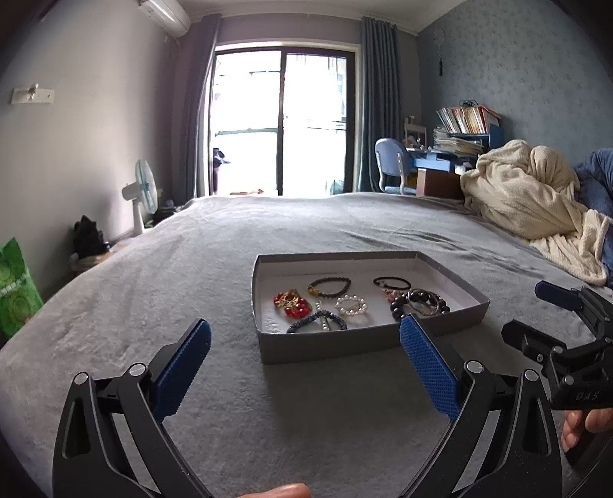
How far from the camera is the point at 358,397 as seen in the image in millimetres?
163

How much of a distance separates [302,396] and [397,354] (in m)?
0.107

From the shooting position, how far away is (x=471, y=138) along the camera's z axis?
1386mm

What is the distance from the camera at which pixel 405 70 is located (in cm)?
201.4

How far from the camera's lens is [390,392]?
0.548 ft

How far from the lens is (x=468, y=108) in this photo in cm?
129.5

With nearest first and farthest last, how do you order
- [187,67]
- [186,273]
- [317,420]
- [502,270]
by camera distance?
1. [317,420]
2. [186,273]
3. [502,270]
4. [187,67]

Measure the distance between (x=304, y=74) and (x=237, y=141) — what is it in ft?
3.945

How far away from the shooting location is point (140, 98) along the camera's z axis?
1.349 m

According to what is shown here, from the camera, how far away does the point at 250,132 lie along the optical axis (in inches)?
103.18

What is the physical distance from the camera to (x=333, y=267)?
38.7cm

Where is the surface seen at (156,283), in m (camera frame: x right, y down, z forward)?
(-0.233, 0.047, 0.312)

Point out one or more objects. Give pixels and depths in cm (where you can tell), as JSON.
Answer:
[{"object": "green bag", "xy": [15, 290]}, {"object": "dark bead bracelet", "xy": [330, 287]}, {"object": "chair", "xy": [390, 164], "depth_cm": 150.0}, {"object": "shallow grey cardboard tray", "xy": [345, 343], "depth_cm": 20.1}, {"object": "fan", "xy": [141, 191], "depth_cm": 136.3}, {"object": "grey bedspread", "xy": [191, 268], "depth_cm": 37.6}]

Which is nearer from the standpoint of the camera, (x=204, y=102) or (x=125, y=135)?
(x=125, y=135)

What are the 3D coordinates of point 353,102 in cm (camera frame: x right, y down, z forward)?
(54.2, -173.8, 227.9)

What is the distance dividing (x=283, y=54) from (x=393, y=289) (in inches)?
117.67

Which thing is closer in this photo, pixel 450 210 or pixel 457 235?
pixel 457 235

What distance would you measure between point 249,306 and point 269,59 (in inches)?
122.11
